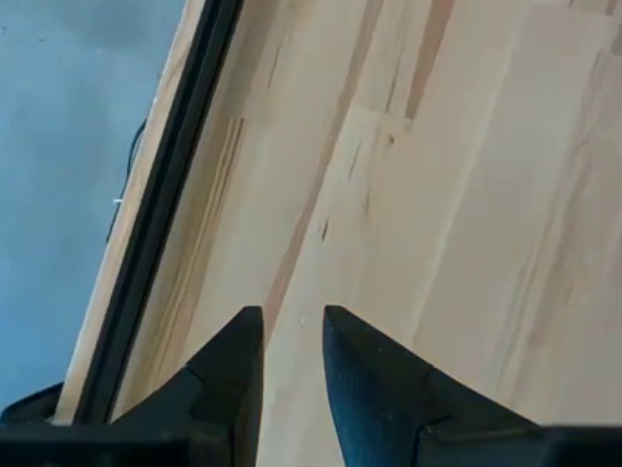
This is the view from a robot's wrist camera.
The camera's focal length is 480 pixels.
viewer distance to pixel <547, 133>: 31.9 cm.
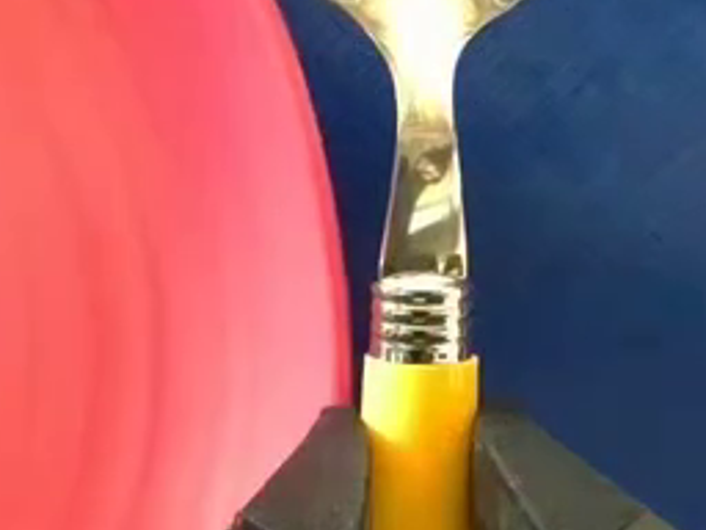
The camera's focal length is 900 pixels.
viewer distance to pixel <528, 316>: 15.0 cm.
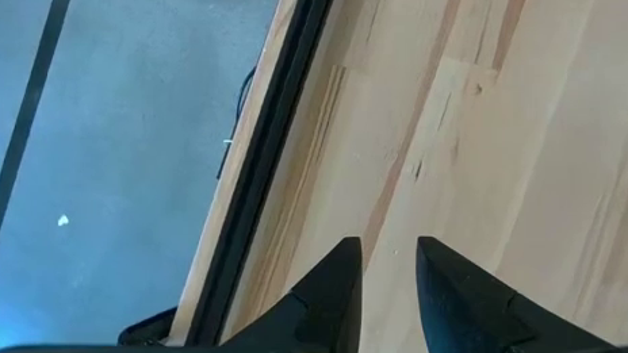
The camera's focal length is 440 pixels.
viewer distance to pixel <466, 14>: 32.0 cm.
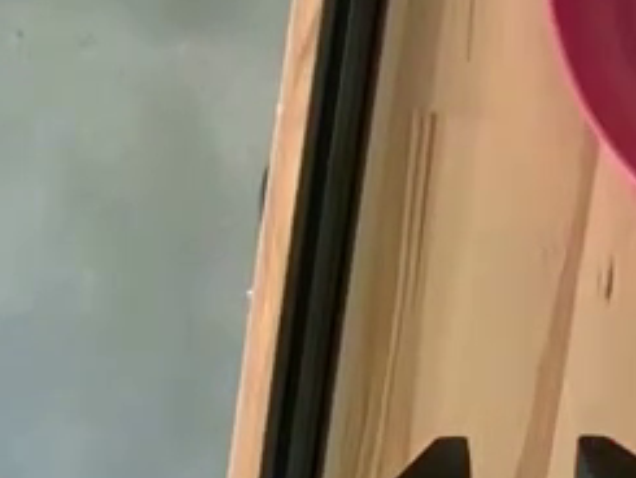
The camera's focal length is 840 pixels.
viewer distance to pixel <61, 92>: 165.8 cm.
